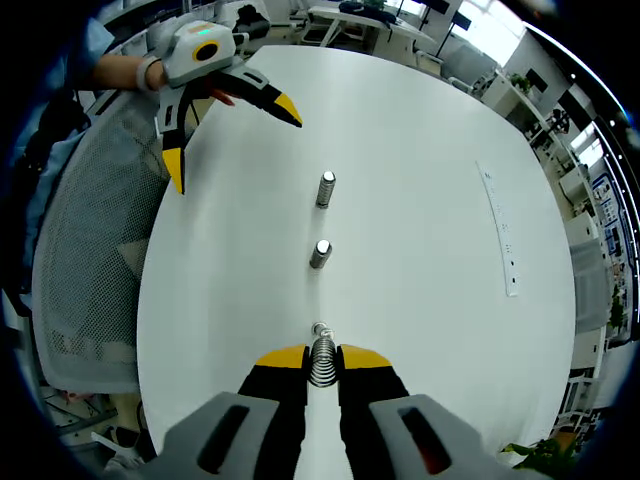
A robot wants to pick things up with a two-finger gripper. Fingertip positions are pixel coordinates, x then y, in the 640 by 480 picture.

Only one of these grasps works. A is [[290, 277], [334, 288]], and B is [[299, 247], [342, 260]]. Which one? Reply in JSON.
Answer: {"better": "B", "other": "misses"}

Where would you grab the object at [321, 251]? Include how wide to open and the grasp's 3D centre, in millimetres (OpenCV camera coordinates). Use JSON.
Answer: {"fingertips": [[305, 237], [332, 278]], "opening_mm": 51, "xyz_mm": [-6, 11, 215]}

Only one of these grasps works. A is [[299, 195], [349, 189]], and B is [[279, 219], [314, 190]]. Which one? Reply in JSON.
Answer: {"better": "A", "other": "finger_hits_object"}

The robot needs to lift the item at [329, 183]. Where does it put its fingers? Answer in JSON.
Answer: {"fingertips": [[309, 188], [340, 196]]}

